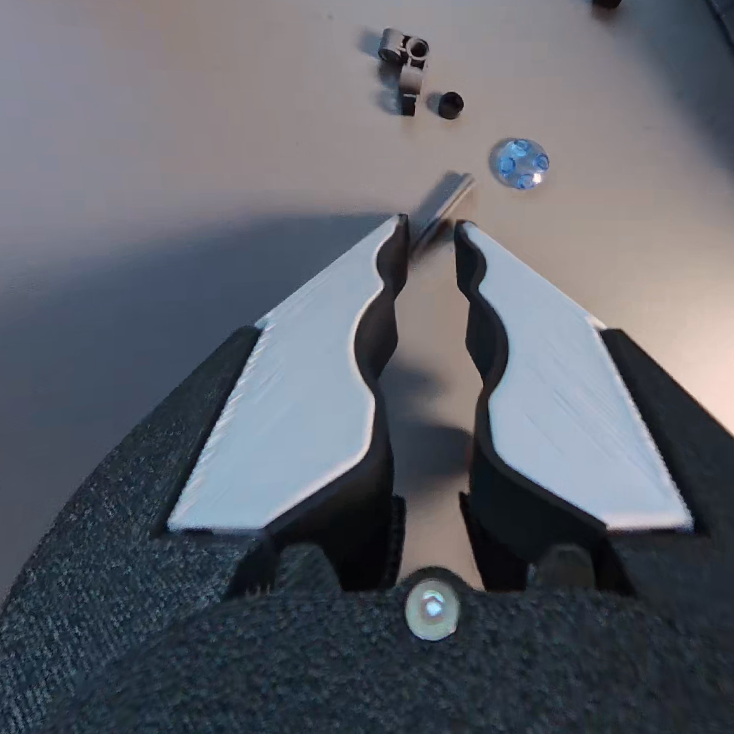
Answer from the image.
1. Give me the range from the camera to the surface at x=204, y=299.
6.0 inches
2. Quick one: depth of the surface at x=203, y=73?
5.8 inches
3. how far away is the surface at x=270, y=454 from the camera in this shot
3.1 inches
